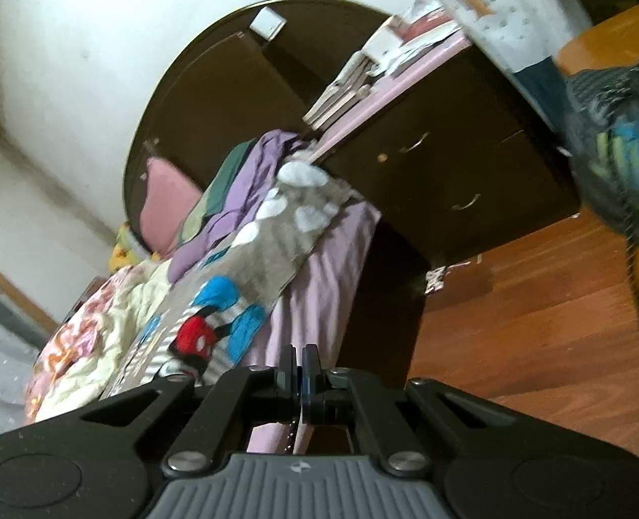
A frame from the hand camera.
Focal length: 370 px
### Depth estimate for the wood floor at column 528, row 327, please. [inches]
Approx. 26.1 in.

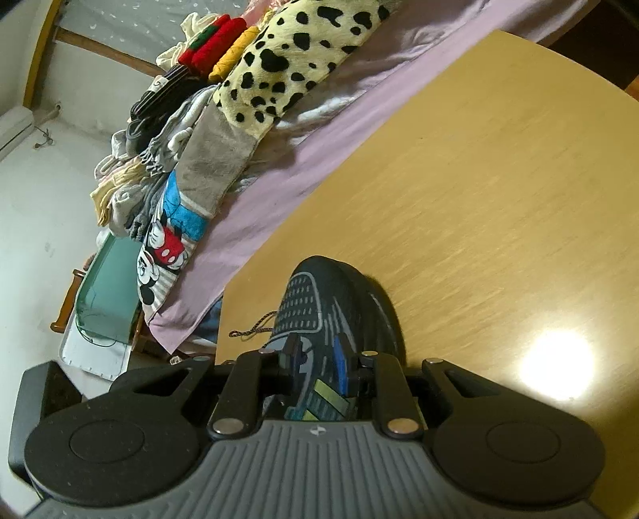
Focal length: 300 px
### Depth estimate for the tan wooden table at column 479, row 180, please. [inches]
Approx. 7.8 in.

